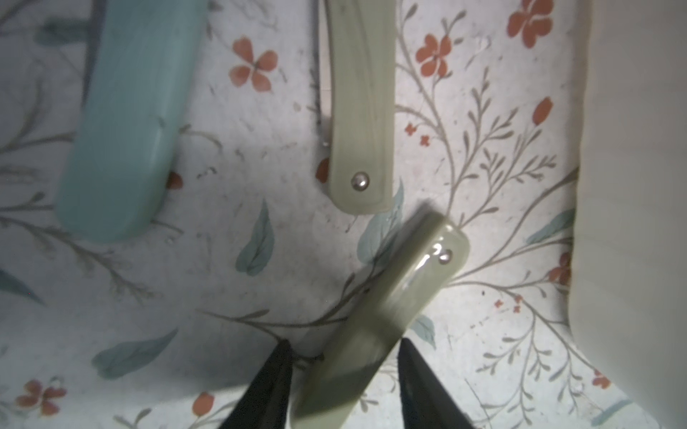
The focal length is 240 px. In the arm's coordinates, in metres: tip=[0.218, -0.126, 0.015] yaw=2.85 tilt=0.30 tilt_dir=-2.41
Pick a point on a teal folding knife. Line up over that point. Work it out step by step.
Teal folding knife: at (126, 122)
Going straight down, the gripper lands at: (343, 350)
Offset right in the image ≈ -0.060 m
Offset up in the image ≈ 0.079 m
Image right, in the arm's axes = (cos(yaw), sin(yaw)) = (cos(2.85), sin(2.85)) = (-0.958, 0.287)
Image up, in the arm's axes = (-sin(yaw), cos(yaw)) = (-0.287, -0.958)
Move = offset right × image right + offset up × image up = -0.060 × (-0.958, 0.287) + 0.079 × (-0.287, -0.958) = (0.035, -0.093) m
Goal = tip + move = (0.218, -0.126) + (0.035, -0.093) = (0.253, -0.219) m
Distance to move = √(0.035² + (-0.093)²) = 0.099 m
Lined up to begin with (within 0.02 m)? 0.099 ≥ 0.02, so no
